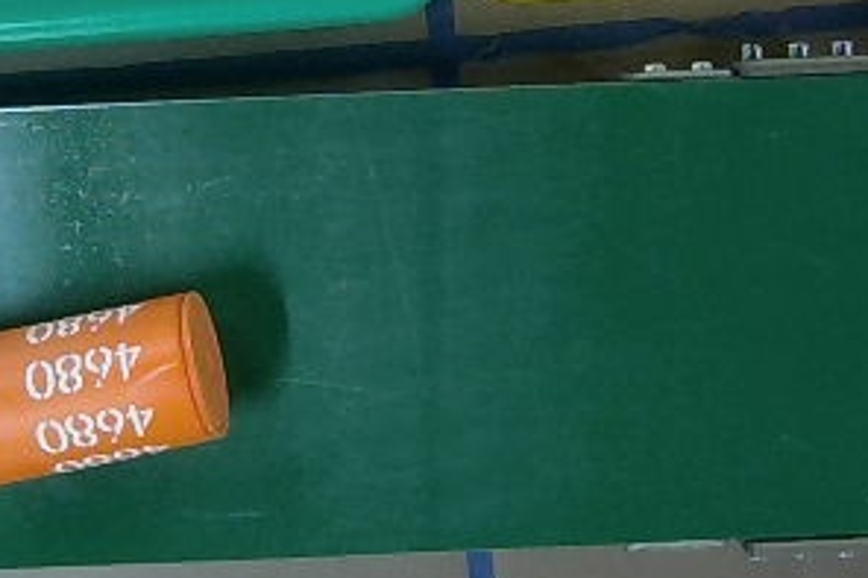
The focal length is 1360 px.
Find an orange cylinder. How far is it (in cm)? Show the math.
Location: (127, 379)
Edges: (61, 318), (93, 464)
Apparent span = sqrt((93 - 61)^2 + (464 - 318)^2) = 149 px
Actual span ≈ 4.6 cm
Depth = focal length * actual span / apparent span = 1360 * 4.6 / 149 = 42.0 cm
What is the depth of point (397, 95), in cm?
42.7
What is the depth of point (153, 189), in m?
0.431
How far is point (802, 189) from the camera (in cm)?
43.1
